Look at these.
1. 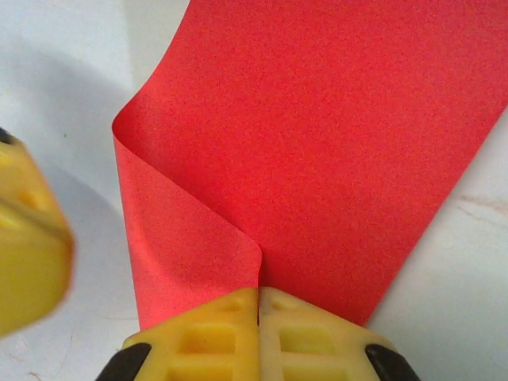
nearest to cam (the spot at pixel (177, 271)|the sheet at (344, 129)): sheet at (344, 129)
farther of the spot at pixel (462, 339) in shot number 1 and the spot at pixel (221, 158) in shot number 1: spot at pixel (221, 158) in shot number 1
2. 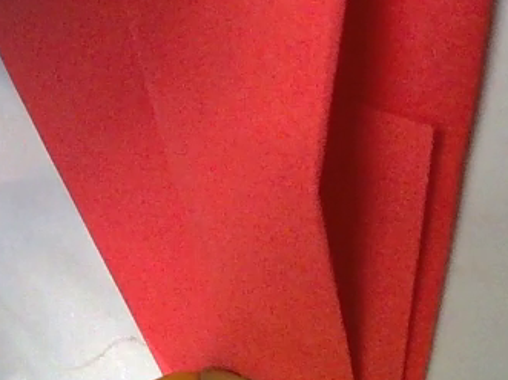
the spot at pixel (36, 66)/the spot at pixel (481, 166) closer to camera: spot at pixel (481, 166)
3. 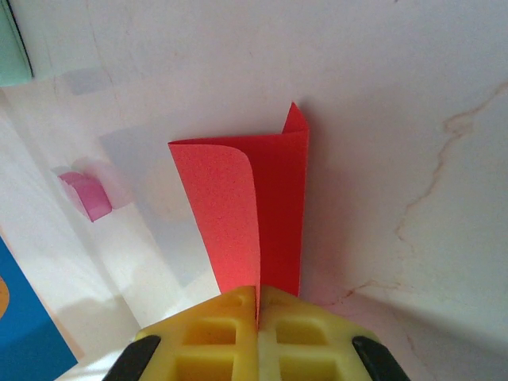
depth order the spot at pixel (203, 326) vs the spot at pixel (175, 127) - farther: spot at pixel (175, 127)
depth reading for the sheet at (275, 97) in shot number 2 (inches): 2.5
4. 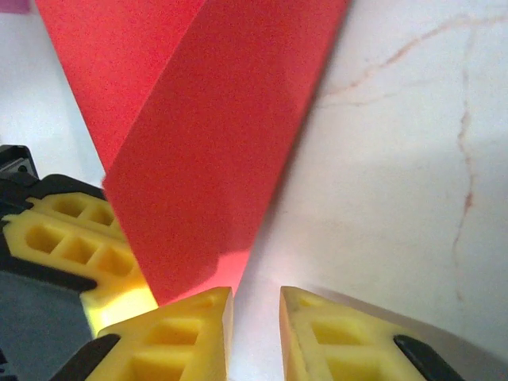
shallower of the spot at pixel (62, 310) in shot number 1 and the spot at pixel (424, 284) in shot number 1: spot at pixel (424, 284) in shot number 1
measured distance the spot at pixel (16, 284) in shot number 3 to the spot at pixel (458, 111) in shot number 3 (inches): 29.8
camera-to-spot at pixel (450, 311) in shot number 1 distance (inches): 2.9
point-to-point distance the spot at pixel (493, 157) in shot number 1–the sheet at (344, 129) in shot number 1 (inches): 1.3
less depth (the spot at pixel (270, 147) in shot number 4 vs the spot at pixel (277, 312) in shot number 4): spot at pixel (270, 147) in shot number 4
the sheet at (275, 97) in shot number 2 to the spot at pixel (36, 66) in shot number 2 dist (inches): 2.2
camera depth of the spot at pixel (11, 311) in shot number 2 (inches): 6.4
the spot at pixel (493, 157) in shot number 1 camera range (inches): 2.7
